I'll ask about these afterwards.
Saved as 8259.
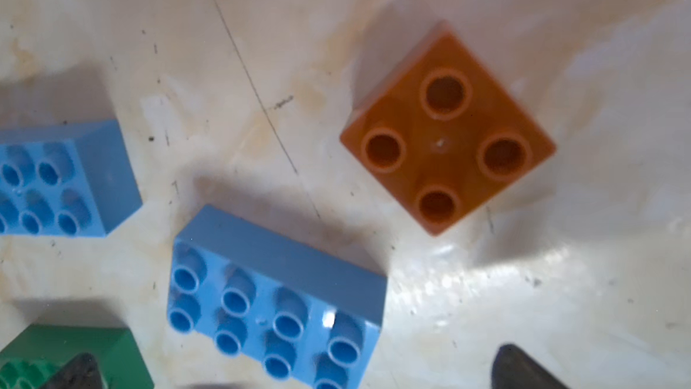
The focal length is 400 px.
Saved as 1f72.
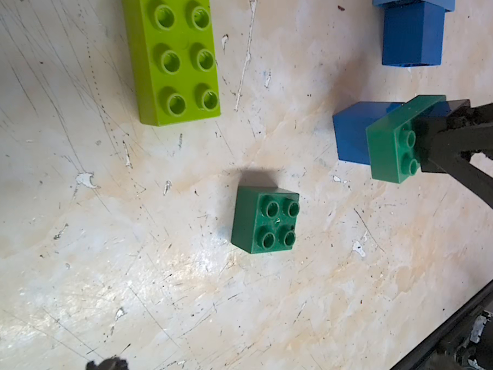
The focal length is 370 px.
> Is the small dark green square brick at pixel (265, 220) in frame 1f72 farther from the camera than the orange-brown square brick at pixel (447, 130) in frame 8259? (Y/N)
Y.
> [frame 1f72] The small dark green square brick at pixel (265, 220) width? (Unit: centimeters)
3.6 centimeters.
